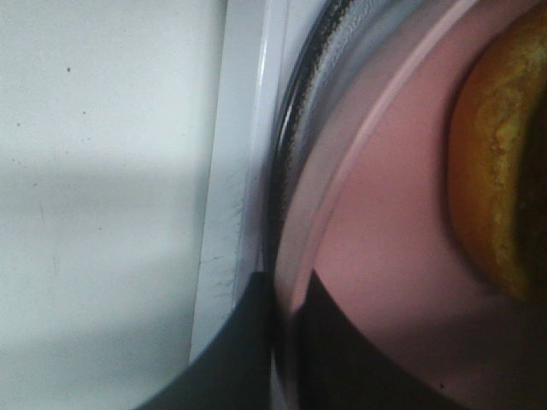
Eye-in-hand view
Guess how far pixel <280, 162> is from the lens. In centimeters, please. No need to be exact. The camera is 14 centimeters from pixel <280, 162>.
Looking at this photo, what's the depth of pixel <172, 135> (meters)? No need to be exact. The depth is 0.17 meters.
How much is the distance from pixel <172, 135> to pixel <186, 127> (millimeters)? Roughly 7 millimeters in a straight line.
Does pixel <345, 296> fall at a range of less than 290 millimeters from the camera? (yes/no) Yes
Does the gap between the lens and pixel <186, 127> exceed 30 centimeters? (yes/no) No
